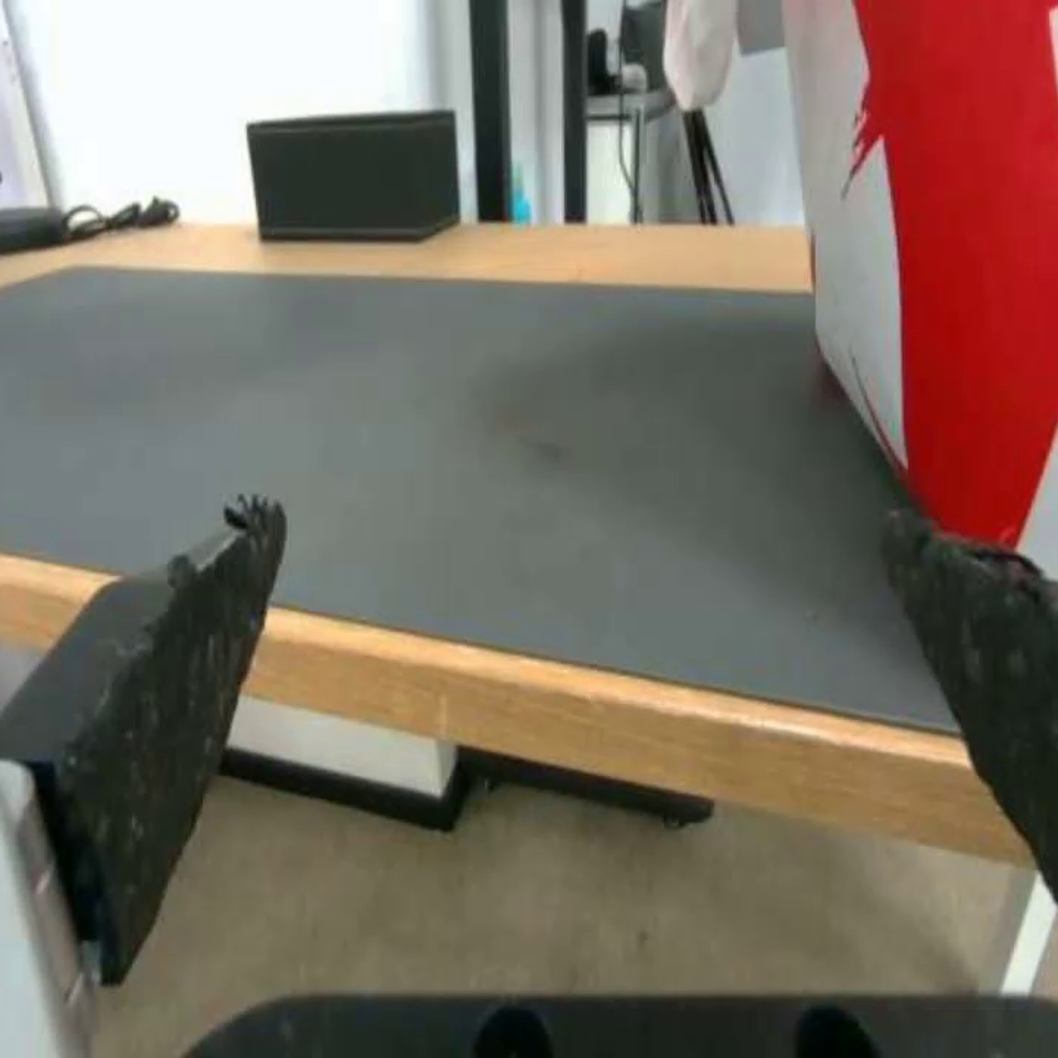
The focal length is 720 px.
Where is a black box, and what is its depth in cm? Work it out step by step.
Location: (360, 174)
Edges: (254, 184), (456, 174)
Span in pixels = √((456 - 254)² + (184 - 174)²) = 202 px
Physical span ≈ 22.4 cm
Distance from the camera = focal length × physical span / span in pixels = 720 × 22.4 / 202 = 79.8 cm
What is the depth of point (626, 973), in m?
1.037
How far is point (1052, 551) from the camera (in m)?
0.187
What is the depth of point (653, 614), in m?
0.248
